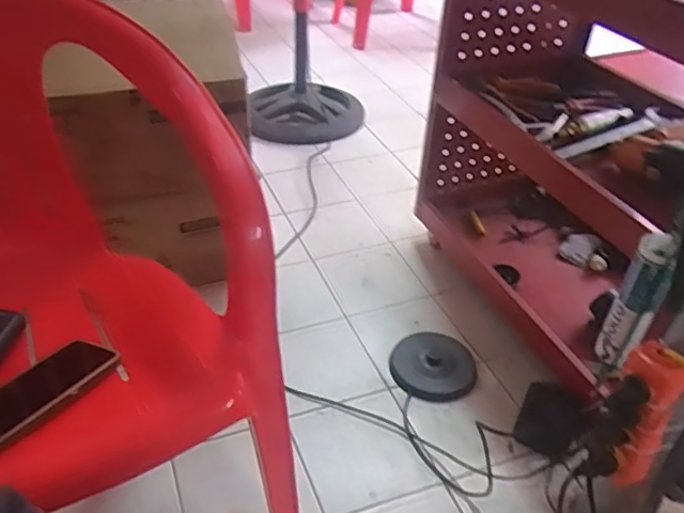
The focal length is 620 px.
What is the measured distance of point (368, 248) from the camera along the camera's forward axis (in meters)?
1.607

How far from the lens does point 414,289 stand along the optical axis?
143.4 centimetres

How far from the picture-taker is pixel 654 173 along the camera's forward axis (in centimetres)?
113.8

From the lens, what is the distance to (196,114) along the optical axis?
713 mm

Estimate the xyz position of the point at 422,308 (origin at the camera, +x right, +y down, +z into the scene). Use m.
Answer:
(0.176, 0.114, 1.374)

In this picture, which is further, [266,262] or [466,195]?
[466,195]

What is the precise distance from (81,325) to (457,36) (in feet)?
3.460

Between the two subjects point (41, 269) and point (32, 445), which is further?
point (41, 269)

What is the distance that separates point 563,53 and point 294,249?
0.823 metres

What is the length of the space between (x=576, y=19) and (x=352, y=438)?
3.689 ft

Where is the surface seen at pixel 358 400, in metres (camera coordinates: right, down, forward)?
(0.031, 0.273, 1.183)

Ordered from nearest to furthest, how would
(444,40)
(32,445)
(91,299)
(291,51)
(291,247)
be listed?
(32,445)
(91,299)
(444,40)
(291,247)
(291,51)

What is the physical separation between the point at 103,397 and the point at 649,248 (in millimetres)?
707

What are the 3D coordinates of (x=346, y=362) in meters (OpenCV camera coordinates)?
(0.009, 0.214, 1.254)

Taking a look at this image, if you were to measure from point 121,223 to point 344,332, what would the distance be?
1.744ft

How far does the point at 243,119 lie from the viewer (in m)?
1.276

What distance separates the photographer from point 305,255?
1579 mm

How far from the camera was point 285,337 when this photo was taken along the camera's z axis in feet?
4.298

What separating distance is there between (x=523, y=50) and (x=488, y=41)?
10.7cm

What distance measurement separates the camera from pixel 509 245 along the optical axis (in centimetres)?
159.5

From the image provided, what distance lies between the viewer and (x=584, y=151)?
1.179 meters

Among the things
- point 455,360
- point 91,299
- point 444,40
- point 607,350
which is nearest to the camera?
point 91,299
